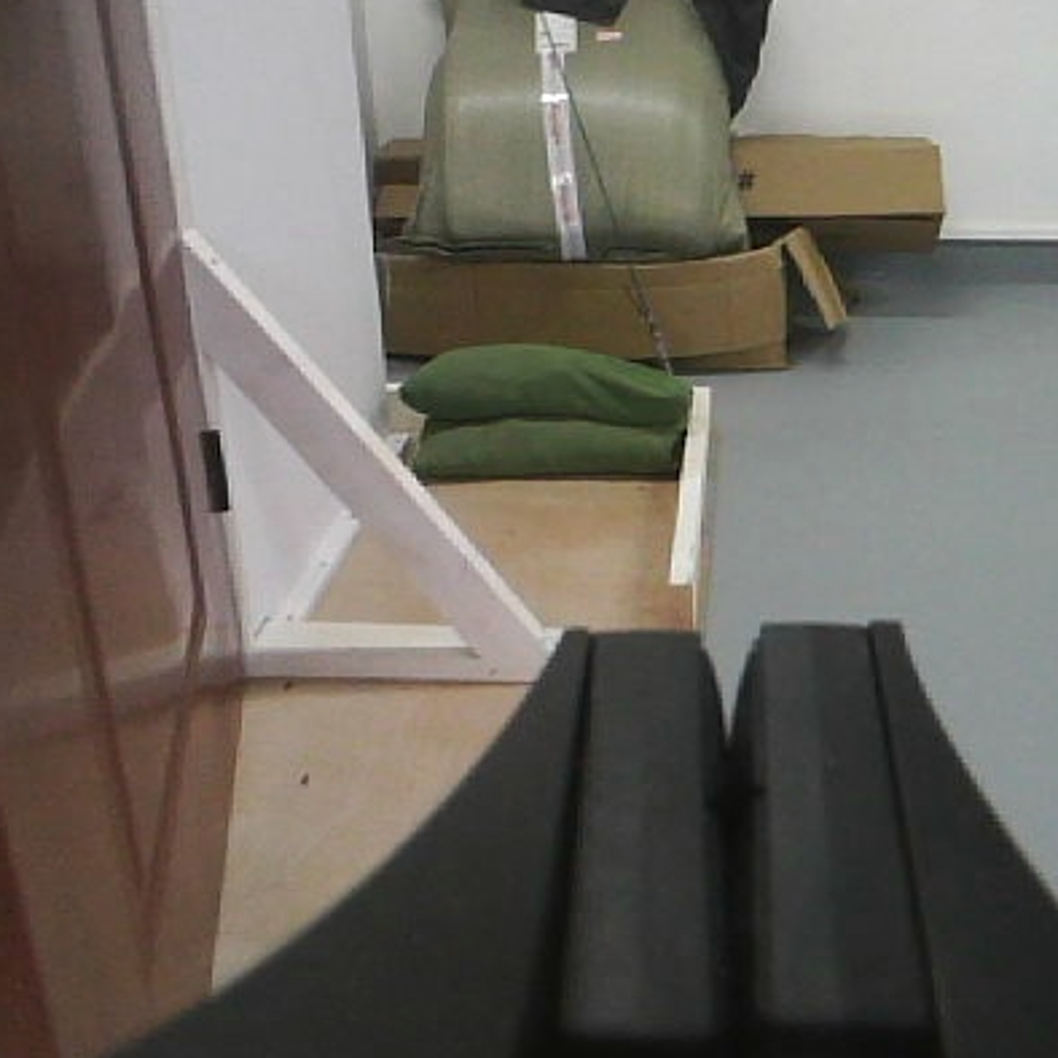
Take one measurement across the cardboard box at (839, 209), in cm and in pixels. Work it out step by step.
Physical span ≈ 23.1 cm
Edge pixels: (839, 138), (839, 248)
Span in the image = 248 − 138 = 110 px
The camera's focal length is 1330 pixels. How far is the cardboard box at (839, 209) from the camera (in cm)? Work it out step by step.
Depth = focal length × physical span / span in the image = 1330 × 23.1 / 110 = 279.3 cm
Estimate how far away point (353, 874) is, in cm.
136.6
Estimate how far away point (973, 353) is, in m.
2.746
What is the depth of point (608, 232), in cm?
248.7
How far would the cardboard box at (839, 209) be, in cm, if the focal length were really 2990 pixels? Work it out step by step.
Depth = focal length × physical span / span in the image = 2990 × 23.1 / 110 = 627.9 cm
